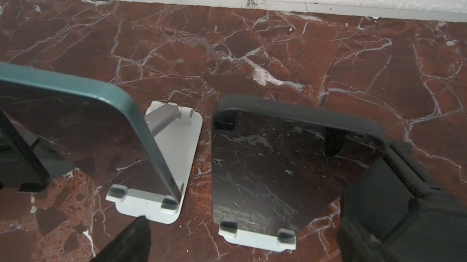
If I wanted my jaws lined up with the white stand at (281, 242), how far would I slide sideways? Use mm.

right: 32 mm

tcp to the white stand at (281, 242) along the approach axis, how far
Use mm.

50 mm

In the gripper's camera frame: up or down to point at the white stand at (281, 242)?

down

